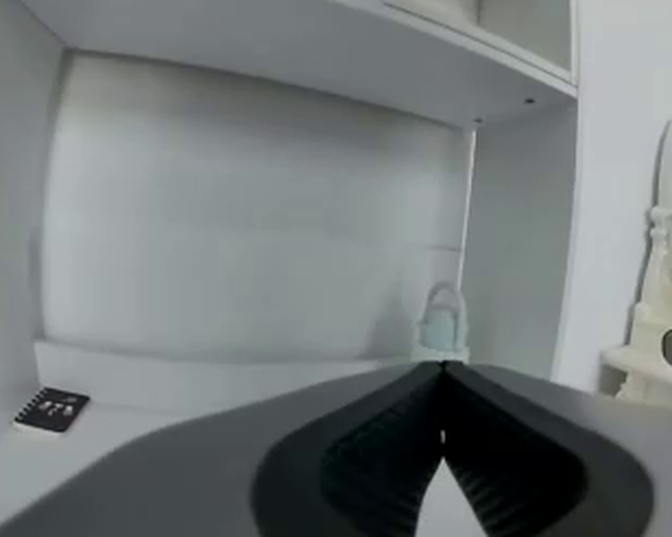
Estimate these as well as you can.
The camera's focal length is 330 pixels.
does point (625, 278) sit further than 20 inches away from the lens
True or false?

True

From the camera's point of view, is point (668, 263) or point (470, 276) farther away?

Point (668, 263)

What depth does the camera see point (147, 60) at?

About 16.7 inches

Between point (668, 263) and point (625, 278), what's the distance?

About 8.2 inches

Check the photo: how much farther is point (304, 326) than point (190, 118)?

About 3.6 inches

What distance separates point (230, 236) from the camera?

About 19.8 inches

